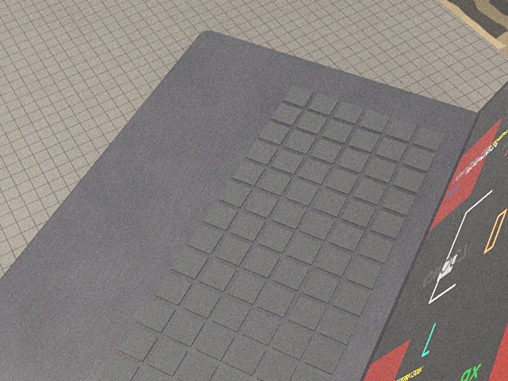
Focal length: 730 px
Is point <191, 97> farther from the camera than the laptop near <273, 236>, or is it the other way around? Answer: Point <191, 97>
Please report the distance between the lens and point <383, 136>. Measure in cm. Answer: 48.7 centimetres
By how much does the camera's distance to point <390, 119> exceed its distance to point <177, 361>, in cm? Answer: 10.2 centimetres
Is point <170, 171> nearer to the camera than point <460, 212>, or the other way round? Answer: Point <460, 212>
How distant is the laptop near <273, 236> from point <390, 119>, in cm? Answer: 12.4 centimetres
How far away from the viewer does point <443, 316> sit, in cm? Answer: 31.6 centimetres
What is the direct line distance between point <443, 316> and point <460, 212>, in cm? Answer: 8.8 centimetres
